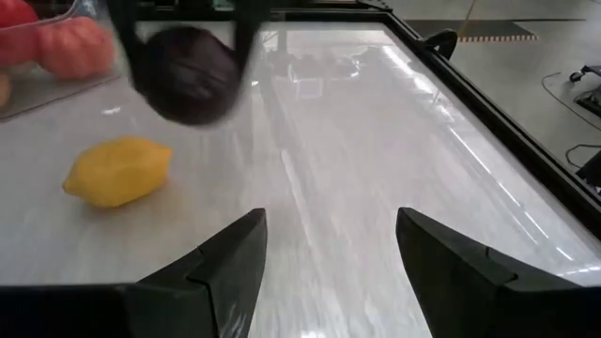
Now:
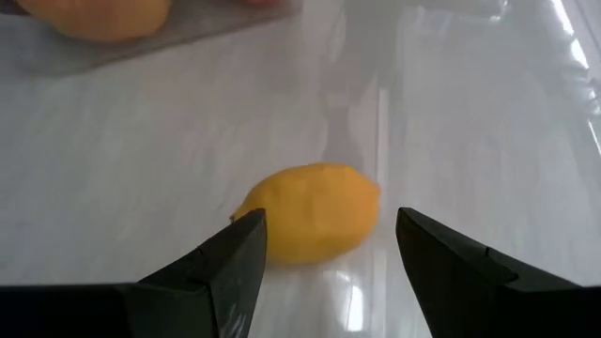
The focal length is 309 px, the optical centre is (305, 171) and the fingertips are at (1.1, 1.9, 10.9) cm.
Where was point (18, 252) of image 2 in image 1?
out of view
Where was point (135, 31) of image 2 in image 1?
out of view
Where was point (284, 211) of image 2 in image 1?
[93, 166]
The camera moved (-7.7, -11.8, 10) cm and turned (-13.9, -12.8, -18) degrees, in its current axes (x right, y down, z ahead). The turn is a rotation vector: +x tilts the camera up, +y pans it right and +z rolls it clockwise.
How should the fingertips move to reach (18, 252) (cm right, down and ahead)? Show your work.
Match in image 1: out of view, so can't triangulate
Estimated depth: about 15.8 cm
Right of the camera: about -14.9 cm
Down from the camera: about 4.2 cm
Offset = (right, down, depth) - fingertips = (-14.9, 4.2, 15.8) - (1.1, 1.9, 10.9) = (-16.0, 2.3, 4.9) cm
If I closed now, would that point be between the fingertips? no
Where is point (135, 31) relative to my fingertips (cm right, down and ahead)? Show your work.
Match in image 1: out of view, so can't triangulate
Estimated depth: about 21.2 cm
Right of the camera: about -11.8 cm
Down from the camera: about -9.8 cm
Offset = (right, down, depth) - fingertips = (-11.8, -9.8, 21.2) - (1.1, 1.9, 10.9) = (-12.9, -11.7, 10.3) cm
If I closed now, would that point be between the fingertips? no
